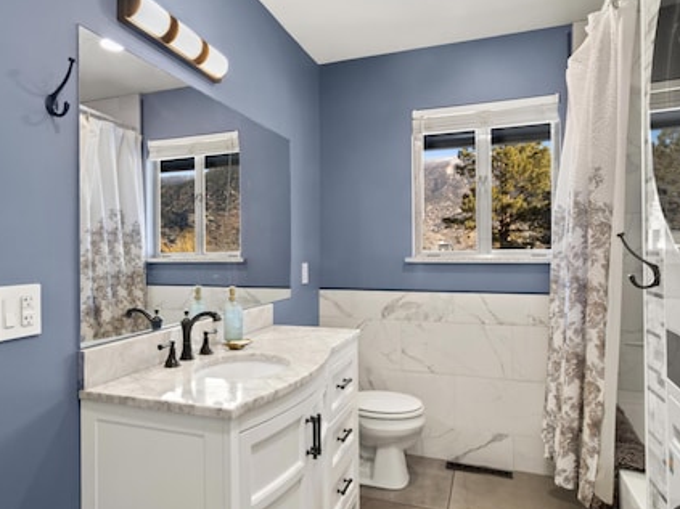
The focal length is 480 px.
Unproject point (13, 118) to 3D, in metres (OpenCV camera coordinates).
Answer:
(-0.79, -0.33, 1.09)

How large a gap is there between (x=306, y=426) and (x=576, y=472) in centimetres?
138

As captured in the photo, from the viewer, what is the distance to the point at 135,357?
1447 millimetres

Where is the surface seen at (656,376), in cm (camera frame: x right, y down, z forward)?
(69, 27, 113)

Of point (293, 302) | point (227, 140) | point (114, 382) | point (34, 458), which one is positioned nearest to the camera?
point (34, 458)

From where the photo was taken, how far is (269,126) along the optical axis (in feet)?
8.27

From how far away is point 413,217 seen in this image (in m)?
3.05

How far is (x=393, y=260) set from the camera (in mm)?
3067

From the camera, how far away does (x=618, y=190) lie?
2036 millimetres

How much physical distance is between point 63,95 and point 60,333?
640 millimetres

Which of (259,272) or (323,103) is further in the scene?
(323,103)

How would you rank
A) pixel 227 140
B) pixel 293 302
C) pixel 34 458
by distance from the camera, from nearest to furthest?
pixel 34 458, pixel 227 140, pixel 293 302

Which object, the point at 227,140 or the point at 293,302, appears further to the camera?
the point at 293,302

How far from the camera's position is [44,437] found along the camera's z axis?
3.68 ft

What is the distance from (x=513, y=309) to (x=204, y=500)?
2192 millimetres

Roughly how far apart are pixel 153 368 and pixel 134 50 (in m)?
1.04

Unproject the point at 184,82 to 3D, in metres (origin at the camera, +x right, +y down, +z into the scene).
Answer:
(-0.59, -0.64, 1.79)

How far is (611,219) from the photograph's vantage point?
81.5 inches

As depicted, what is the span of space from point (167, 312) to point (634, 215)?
1.98 metres

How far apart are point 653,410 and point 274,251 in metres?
1.78

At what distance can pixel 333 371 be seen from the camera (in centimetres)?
188

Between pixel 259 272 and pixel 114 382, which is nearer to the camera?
pixel 114 382

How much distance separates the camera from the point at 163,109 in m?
1.69
